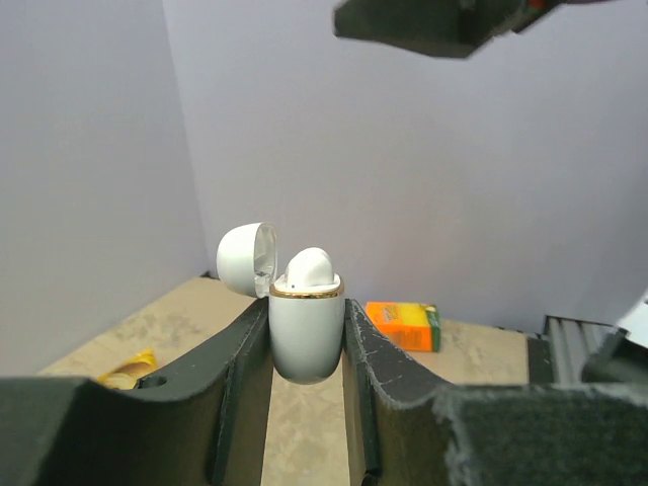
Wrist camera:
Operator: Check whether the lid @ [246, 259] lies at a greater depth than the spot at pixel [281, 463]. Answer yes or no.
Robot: no
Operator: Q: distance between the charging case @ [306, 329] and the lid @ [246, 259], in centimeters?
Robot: around 2.6 centimeters
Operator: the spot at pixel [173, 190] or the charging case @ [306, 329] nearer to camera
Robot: the charging case @ [306, 329]
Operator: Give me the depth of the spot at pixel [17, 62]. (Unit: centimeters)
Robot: around 55.1 centimeters
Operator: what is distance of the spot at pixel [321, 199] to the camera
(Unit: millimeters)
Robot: around 774 millimeters
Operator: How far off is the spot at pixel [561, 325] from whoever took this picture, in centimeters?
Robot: around 65.7 centimeters
